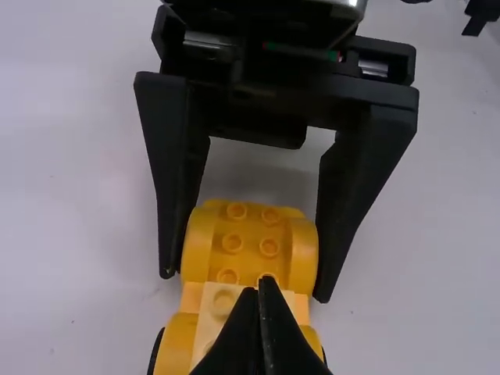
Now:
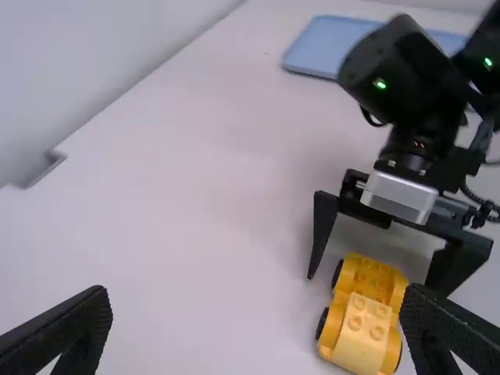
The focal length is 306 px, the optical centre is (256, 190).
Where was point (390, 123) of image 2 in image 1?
moved
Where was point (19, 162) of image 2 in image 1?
out of view
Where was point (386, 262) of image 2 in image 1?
[277, 202]
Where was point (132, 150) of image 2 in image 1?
out of view
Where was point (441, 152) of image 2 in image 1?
moved
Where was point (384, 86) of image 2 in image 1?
moved
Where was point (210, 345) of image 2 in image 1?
out of view
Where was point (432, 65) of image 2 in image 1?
moved
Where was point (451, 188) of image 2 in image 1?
moved
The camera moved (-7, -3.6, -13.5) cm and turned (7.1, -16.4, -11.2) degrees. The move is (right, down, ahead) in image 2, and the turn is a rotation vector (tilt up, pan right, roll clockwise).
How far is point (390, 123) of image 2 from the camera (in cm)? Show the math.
In image 1: it moved, so can't triangulate
Estimated depth ≈ 22.6 cm
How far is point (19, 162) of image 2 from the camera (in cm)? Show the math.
In image 1: out of view, so can't triangulate
Estimated depth ≈ 39.1 cm
